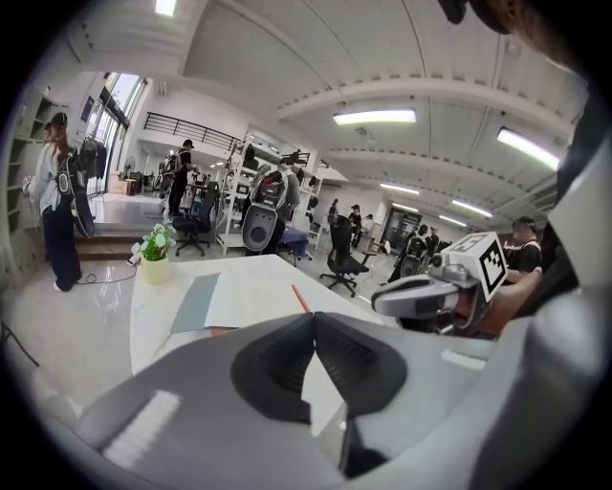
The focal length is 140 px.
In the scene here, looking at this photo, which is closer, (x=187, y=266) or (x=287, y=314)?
(x=287, y=314)

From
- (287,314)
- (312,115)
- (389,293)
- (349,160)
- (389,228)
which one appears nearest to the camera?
(389,293)

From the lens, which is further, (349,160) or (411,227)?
(411,227)

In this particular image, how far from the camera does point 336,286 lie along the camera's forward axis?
7.443ft

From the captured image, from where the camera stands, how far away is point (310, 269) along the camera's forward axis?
2.701m

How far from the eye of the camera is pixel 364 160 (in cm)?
362.6

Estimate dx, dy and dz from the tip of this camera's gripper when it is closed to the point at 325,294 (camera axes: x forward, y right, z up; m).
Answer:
(0.502, 0.065, -0.172)

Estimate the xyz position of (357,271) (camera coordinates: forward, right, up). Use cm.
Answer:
(196.0, 68.2, -39.7)

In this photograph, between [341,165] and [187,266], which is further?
[341,165]

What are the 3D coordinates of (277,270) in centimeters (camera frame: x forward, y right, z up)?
(70.7, -15.6, -13.6)

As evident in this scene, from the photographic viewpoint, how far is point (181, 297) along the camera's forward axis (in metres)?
0.333

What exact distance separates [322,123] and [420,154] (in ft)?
7.068

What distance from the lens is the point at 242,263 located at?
25.96 inches

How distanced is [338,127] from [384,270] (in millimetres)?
3871

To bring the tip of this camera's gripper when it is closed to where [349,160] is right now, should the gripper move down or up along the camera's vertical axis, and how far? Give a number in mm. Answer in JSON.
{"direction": "up", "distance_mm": 2573}

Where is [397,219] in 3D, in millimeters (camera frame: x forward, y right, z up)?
(5437, 3689, 988)

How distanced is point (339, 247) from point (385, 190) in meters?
4.511

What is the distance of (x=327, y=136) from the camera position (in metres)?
2.971

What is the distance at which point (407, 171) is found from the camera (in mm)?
3297

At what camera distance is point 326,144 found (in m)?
3.393

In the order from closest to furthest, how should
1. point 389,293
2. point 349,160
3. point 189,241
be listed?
point 389,293
point 189,241
point 349,160

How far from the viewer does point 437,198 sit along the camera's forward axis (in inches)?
153.55

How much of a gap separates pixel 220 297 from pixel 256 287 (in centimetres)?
10.9

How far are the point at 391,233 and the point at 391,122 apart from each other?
461.4 cm

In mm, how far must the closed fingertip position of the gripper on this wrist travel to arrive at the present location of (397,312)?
108

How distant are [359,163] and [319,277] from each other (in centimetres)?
365.0

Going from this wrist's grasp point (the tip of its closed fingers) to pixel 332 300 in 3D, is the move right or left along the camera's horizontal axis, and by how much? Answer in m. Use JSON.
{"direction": "right", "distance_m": 0.090}
